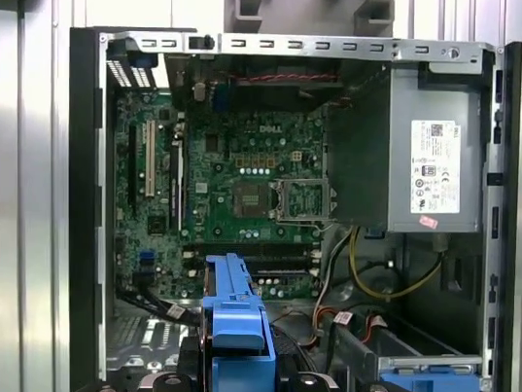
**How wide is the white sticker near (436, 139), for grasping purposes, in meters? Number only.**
0.042

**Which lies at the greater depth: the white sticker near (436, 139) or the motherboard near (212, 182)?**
motherboard

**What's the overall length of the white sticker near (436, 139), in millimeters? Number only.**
77

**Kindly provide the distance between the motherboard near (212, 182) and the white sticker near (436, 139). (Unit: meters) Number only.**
0.231

